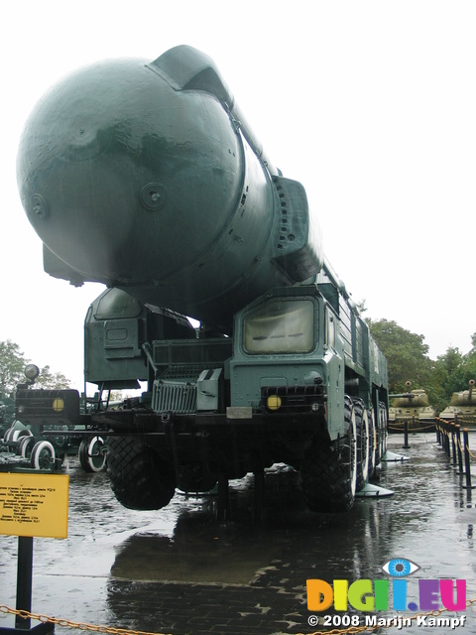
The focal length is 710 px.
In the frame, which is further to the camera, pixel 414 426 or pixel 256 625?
pixel 414 426

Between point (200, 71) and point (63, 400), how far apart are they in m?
3.20

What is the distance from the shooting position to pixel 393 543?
654 cm

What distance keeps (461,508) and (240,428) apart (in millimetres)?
3825

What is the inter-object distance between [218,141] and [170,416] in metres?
2.37

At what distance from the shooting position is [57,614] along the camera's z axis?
4453 mm

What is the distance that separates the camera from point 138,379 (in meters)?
7.41

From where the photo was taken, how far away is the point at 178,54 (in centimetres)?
577

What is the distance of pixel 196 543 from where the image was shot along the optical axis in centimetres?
681

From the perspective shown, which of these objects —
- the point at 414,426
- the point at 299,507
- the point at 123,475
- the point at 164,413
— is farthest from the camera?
the point at 414,426

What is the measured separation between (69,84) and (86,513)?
5.47 meters

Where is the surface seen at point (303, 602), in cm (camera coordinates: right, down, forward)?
(43, 186, 464)

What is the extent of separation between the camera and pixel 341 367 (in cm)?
729

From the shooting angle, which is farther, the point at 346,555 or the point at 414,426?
the point at 414,426

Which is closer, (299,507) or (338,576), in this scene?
(338,576)

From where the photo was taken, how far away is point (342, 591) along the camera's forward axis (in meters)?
4.85

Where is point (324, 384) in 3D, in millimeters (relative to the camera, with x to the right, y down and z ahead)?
(774, 597, 6355)

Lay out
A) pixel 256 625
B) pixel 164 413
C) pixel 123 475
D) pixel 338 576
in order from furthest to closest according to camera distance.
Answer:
pixel 123 475, pixel 164 413, pixel 338 576, pixel 256 625

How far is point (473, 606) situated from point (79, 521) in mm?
5127

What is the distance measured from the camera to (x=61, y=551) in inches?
262

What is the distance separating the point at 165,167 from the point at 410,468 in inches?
408

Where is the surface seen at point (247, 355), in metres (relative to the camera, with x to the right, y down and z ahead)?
(0.09, 0.36, 6.64)

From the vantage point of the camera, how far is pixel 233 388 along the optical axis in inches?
256
